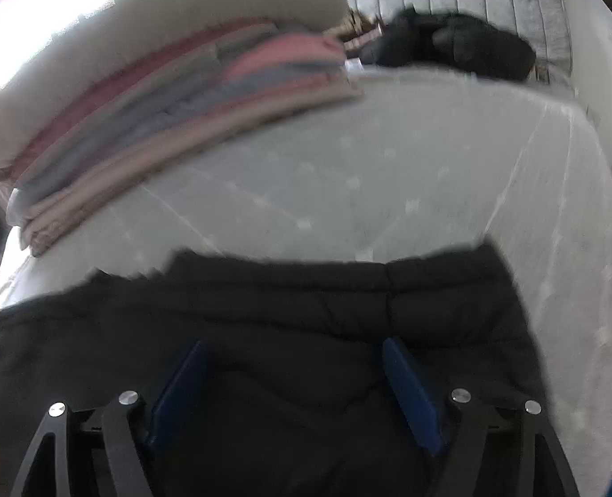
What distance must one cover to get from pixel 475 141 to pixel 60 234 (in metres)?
0.782

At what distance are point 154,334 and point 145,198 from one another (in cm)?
32.2

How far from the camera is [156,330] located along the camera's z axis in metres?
0.163

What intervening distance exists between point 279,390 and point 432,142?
13.28 inches

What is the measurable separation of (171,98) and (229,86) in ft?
0.381

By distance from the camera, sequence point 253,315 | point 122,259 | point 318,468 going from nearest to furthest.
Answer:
1. point 318,468
2. point 253,315
3. point 122,259

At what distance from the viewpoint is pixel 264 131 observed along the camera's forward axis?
0.454m

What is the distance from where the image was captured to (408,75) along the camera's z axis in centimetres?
59.9

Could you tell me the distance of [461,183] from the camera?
0.811 feet

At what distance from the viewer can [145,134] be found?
0.437 meters

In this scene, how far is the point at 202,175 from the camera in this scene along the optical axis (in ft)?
1.270

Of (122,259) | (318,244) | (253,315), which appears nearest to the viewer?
(253,315)

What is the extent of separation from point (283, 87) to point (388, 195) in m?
0.341

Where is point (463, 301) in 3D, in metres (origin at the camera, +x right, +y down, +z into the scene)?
(0.085, 0.026, 0.129)

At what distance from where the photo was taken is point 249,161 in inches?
14.92

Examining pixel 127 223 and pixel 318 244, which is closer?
pixel 318 244

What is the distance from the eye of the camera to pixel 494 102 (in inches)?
16.36

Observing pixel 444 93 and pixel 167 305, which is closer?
pixel 167 305

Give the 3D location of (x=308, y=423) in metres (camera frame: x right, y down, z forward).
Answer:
(0.002, 0.083, 0.113)

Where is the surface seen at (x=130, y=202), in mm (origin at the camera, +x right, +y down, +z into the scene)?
(-307, -87, 411)

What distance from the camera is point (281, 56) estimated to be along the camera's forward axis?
1.409 ft

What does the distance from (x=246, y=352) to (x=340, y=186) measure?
0.645 feet

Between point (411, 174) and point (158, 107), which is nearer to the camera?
point (411, 174)
